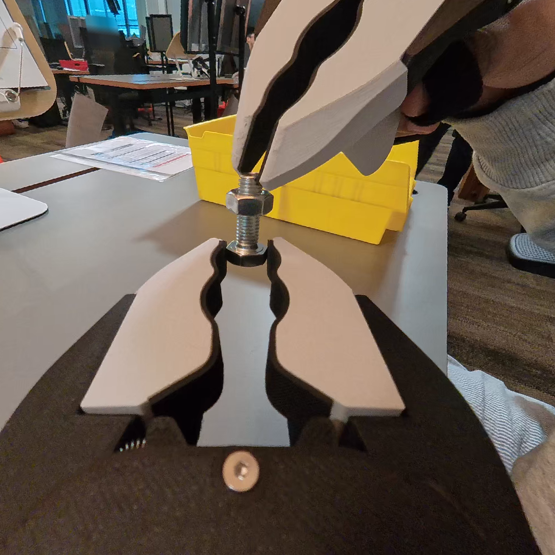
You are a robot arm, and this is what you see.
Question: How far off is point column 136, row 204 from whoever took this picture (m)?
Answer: I'd say 0.422 m.

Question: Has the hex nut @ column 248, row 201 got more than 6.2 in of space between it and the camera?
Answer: no

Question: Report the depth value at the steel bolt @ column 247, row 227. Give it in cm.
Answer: Roughly 12.0 cm.

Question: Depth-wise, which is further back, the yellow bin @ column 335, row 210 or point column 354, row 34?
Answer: The yellow bin @ column 335, row 210, I'd say.

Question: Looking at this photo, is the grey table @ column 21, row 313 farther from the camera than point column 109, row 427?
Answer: yes

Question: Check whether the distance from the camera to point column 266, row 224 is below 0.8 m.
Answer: yes

